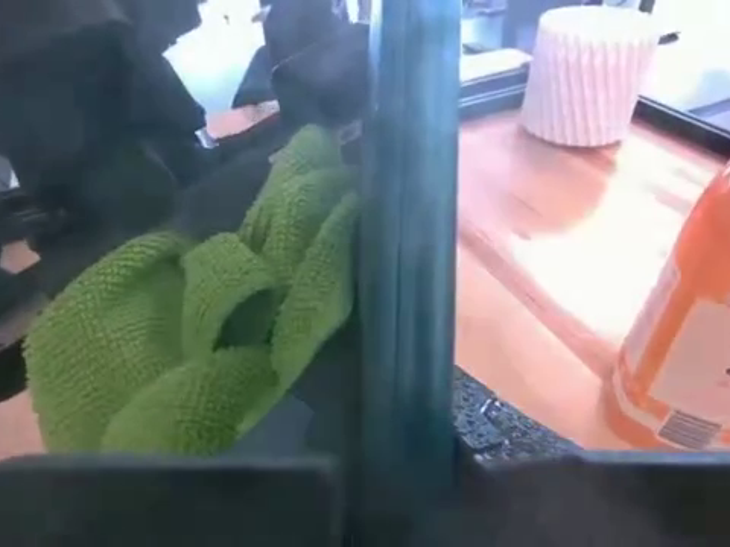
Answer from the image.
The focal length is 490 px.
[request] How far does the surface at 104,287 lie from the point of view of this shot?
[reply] 114 mm
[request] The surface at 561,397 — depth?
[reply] 348 mm
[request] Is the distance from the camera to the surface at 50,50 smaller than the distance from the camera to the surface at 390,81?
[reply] No
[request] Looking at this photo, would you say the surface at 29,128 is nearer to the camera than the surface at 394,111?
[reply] No
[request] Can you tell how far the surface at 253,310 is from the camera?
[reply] 110 mm
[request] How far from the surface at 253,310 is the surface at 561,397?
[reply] 298 mm
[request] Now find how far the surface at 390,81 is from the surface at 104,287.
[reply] 86 mm
